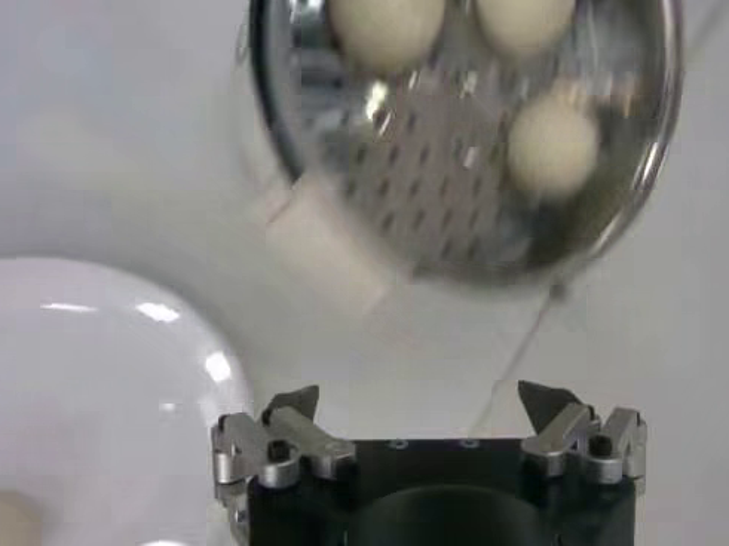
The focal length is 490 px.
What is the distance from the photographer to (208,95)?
425 millimetres

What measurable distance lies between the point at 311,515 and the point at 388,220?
9.27 inches

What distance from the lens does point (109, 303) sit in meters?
0.404

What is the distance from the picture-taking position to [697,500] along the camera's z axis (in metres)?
0.451

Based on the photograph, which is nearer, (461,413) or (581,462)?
(581,462)

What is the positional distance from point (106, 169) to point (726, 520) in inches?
24.62

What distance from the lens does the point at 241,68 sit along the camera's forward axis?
0.431 metres

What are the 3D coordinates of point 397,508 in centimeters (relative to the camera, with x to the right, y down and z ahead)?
(0.9, 6.2, 12.8)

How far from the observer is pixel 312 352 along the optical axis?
1.581 ft

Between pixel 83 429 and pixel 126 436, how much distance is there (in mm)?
33

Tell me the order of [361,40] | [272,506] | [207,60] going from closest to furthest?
[272,506]
[361,40]
[207,60]

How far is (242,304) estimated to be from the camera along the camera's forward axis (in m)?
0.453

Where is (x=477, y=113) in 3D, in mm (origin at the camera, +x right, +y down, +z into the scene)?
(84, -118, 360)

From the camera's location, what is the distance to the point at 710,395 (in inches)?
19.57

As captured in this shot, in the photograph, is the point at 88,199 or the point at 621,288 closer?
the point at 88,199

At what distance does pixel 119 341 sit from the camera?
0.414 m

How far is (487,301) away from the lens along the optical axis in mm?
548

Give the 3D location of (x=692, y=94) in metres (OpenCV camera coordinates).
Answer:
(0.414, -0.226, 0.589)

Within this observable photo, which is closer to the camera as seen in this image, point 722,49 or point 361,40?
point 361,40

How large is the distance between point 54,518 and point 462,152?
0.437m

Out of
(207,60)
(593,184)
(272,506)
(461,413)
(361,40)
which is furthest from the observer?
(461,413)

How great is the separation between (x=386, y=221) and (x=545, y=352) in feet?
1.116

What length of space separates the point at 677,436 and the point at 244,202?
50.1 cm
